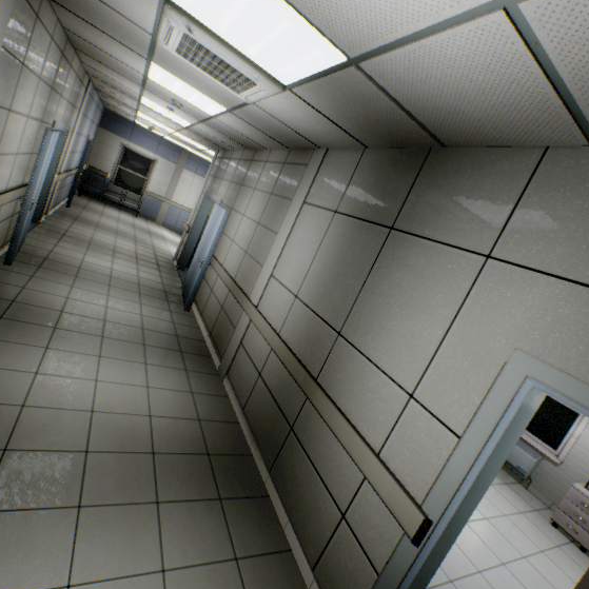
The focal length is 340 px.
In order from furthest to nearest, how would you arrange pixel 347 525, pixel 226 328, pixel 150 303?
1. pixel 150 303
2. pixel 226 328
3. pixel 347 525

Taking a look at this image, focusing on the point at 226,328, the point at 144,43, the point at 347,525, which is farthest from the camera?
the point at 226,328

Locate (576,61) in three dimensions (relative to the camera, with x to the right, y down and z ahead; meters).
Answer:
(1.09, -0.90, 1.25)

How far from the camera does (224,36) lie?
2.48m

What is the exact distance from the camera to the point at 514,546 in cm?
386

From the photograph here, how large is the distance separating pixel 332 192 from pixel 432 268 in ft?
5.84

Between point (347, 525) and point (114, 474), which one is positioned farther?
point (114, 474)

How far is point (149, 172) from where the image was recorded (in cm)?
1425

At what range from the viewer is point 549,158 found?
1855 mm

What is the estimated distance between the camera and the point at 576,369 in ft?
4.87

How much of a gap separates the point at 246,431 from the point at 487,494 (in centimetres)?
375

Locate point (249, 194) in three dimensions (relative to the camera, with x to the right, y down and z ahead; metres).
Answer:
(-0.79, -1.77, 6.02)

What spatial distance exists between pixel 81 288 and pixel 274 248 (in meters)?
3.32

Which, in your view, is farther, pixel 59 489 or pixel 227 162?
pixel 227 162

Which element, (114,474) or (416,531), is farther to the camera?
(114,474)

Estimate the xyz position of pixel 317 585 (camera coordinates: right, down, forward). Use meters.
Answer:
(0.17, 2.04, 2.34)

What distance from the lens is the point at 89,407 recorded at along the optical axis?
3.20m

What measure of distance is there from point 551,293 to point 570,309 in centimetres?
12

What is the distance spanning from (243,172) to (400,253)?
4.91 metres

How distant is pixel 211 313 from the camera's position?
5864mm

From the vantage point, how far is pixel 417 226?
8.33ft

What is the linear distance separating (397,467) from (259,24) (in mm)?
2894

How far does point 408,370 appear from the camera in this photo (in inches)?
88.3
